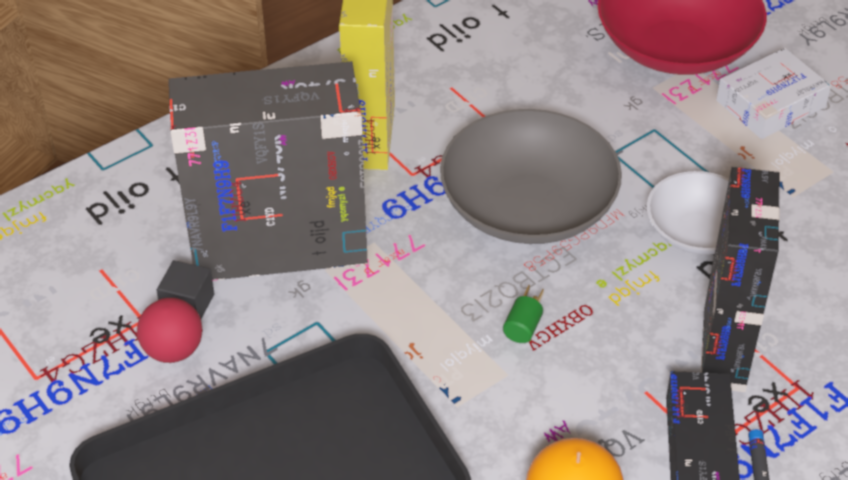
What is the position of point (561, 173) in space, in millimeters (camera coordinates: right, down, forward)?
(129, -62, 1500)

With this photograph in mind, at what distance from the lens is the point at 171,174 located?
59.38 inches

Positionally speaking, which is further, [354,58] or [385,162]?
[385,162]

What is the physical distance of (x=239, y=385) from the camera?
130.7cm

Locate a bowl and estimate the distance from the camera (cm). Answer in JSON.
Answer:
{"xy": [530, 175], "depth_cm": 150.0}

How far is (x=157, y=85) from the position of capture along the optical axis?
2356 mm

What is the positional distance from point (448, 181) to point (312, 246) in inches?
5.75

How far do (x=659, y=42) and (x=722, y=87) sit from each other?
103mm

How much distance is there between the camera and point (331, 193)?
53.43 inches

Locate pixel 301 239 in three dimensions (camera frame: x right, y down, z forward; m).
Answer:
(-0.107, 0.000, 1.394)

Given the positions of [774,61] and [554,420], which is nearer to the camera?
[554,420]

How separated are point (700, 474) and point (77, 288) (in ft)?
1.860

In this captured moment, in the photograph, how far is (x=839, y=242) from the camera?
1.446m

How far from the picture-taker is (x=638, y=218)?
1.467 m

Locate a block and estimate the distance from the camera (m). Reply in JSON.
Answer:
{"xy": [188, 285], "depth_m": 1.367}

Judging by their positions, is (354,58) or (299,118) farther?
(354,58)

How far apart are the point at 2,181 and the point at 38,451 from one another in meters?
1.359

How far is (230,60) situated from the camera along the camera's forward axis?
2.238 m

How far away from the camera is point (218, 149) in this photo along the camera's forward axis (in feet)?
4.271
